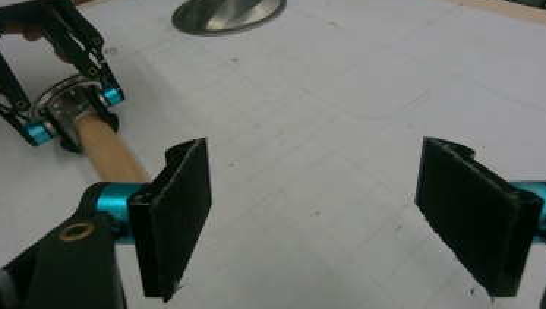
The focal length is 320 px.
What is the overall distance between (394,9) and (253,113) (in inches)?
8.95

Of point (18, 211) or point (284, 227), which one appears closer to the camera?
point (284, 227)

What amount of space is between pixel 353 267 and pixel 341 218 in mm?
28

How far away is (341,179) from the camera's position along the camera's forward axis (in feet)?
0.653

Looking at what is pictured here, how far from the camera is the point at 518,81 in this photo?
0.243m

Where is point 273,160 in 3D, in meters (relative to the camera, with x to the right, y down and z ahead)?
(0.000, 0.004, 0.217)

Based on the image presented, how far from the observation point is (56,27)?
0.214 meters

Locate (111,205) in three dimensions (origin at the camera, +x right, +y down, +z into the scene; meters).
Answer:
(-0.035, 0.011, 0.071)

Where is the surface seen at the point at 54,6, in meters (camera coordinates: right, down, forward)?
(-0.148, -0.101, 0.216)

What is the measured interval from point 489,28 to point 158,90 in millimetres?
325

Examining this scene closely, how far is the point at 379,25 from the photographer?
33.2 cm

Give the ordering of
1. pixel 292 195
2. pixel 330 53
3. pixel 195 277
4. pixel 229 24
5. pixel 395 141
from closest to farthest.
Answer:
pixel 195 277
pixel 292 195
pixel 395 141
pixel 330 53
pixel 229 24

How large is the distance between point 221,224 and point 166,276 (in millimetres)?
118

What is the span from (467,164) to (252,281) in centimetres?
11.8

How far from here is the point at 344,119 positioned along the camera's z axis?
0.776ft

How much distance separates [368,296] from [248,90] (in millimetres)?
190

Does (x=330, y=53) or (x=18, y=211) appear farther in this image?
(x=330, y=53)

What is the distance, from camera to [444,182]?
90 mm

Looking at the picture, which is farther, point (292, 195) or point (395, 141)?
point (395, 141)

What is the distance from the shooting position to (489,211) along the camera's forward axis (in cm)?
7.2

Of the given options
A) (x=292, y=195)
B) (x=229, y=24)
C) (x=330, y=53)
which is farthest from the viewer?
(x=229, y=24)

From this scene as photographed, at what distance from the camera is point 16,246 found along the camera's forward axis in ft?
0.637

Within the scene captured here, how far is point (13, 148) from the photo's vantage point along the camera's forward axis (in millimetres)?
260
